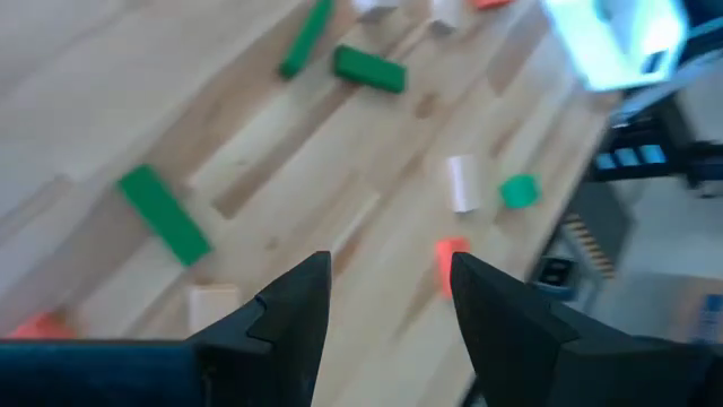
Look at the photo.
Operator: If the green bar block near (149, 196) and the red block near (445, 243) are sorted by x with reverse=True, which ends up last, the red block near (445, 243) or the green bar block near (149, 196)?
Robot: the green bar block
Operator: If the red block near (445, 243) and the green bar block near (149, 196) swapped places, would the red block near (445, 243) look bigger to the camera afterward?
Robot: yes
Operator: To bring the green bar block near (149, 196) toward the red block near (445, 243), should the gripper drag it leftward in the image?
Robot: no
